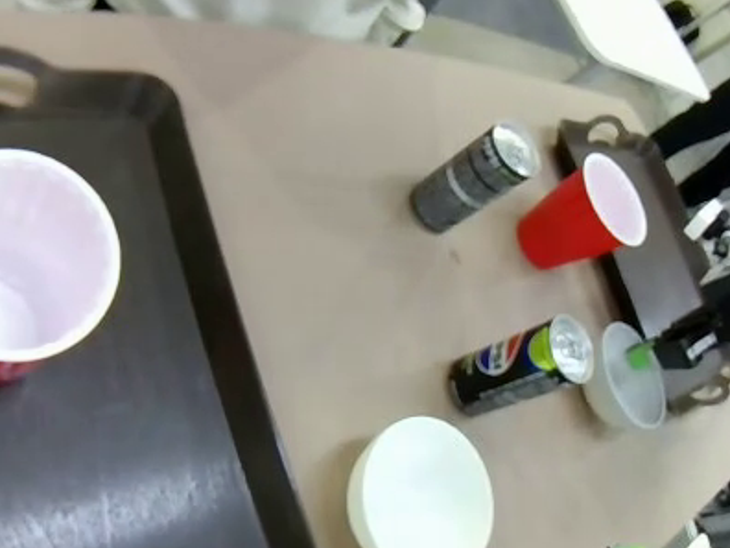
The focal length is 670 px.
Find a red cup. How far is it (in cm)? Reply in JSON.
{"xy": [592, 216], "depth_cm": 59.1}
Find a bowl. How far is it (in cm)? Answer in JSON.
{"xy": [421, 489], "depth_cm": 43.7}
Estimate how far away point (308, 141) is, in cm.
53.9
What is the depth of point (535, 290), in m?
0.666
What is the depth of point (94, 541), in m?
0.333
